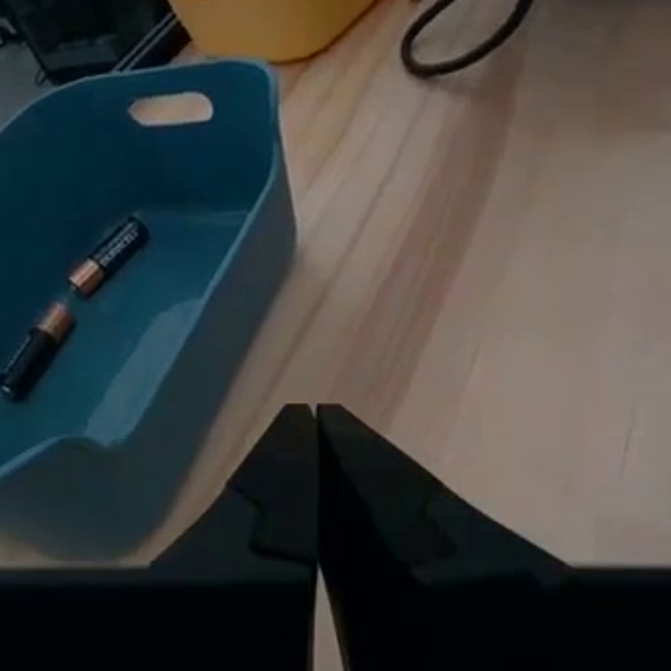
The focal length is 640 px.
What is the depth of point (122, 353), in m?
0.287
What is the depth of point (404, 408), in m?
0.222
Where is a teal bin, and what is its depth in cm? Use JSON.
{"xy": [56, 467], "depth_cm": 16.9}
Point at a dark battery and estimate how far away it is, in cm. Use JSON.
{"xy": [130, 237], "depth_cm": 32.7}
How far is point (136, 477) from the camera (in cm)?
20.1
